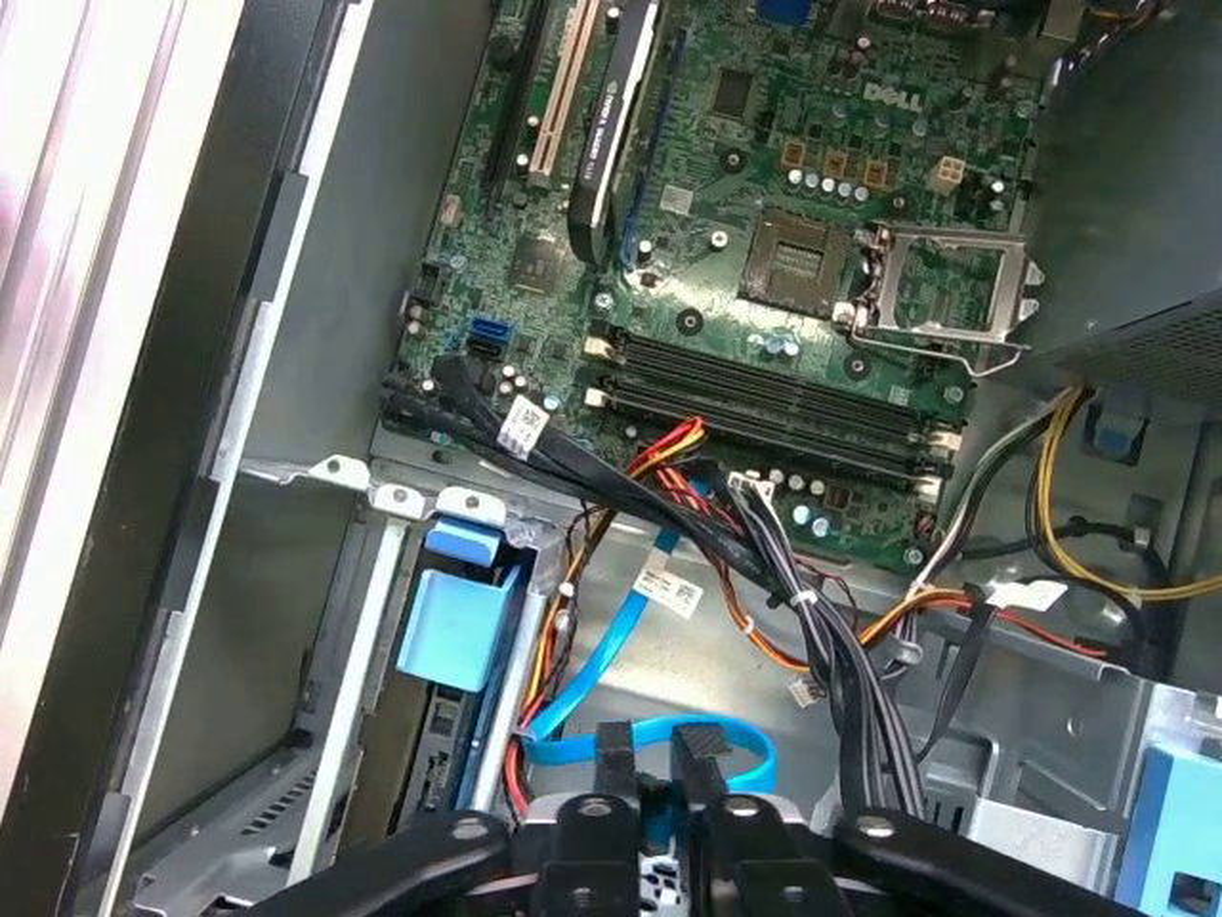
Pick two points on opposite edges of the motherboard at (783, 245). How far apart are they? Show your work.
Real size ≈ 25.4 cm
Edges: (458, 143), (1021, 320)
Apparent size = √((1021 − 458)² + (320 − 143)²) = 590 px
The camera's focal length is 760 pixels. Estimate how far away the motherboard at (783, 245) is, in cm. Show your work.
Depth = focal length × real size ÷ apparent size = 760 × 25.4 ÷ 590 = 32.7 cm
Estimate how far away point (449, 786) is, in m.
0.20
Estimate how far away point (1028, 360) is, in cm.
30.7
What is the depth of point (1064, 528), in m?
0.33
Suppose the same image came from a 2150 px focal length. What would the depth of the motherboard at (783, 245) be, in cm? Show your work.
Depth = focal length × real size ÷ apparent size = 2150 × 25.4 ÷ 590 = 92.6 cm
